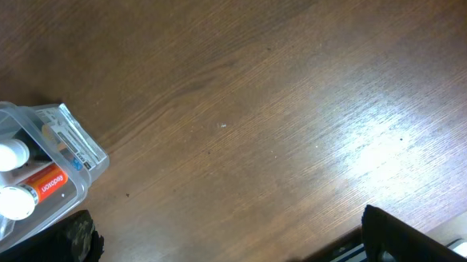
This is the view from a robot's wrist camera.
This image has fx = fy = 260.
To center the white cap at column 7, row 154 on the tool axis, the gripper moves 20.7 centimeters to the left and 5.6 centimeters down.
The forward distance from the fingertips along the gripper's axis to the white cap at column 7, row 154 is 14.6 centimeters.
